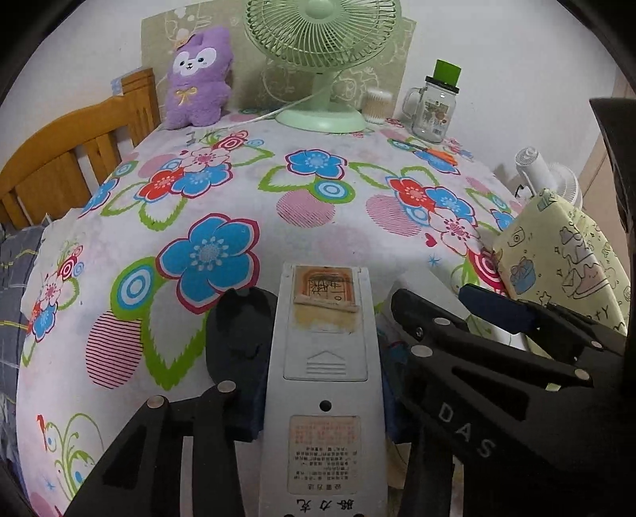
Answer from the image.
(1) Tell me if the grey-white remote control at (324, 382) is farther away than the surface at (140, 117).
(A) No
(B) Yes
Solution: A
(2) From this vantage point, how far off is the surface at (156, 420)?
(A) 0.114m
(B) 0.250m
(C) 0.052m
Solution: C
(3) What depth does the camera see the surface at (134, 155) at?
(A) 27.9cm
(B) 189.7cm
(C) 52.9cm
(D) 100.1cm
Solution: A
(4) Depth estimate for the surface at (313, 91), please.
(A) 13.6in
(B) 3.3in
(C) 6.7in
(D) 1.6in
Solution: A
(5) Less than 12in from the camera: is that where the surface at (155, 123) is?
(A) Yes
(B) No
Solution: B
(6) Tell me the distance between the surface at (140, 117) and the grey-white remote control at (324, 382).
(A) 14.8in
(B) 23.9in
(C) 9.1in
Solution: B
